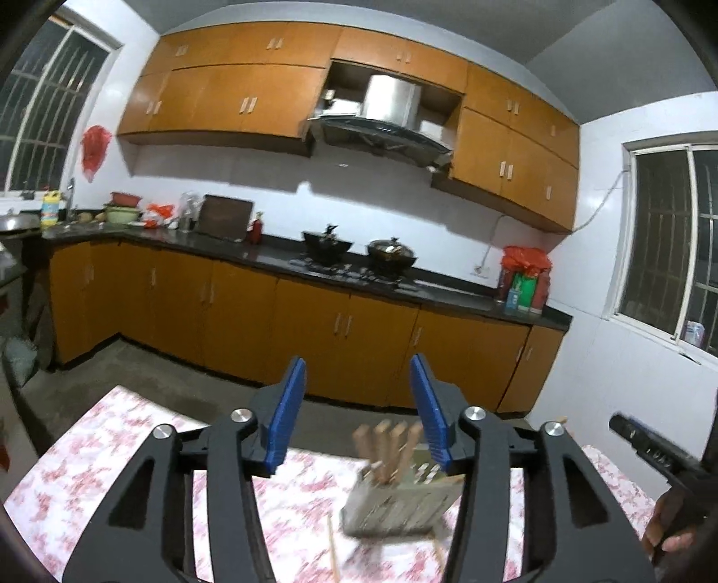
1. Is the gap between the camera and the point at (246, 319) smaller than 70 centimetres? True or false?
False.
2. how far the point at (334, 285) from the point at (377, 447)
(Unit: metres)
Roughly 1.24 metres.
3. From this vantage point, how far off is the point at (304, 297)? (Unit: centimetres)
Roughly 141 centimetres.
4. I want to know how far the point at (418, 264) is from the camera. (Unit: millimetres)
Roughly 1996 millimetres.
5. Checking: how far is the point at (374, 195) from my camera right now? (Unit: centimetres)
Roughly 189 centimetres.
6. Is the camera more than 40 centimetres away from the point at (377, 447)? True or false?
False.
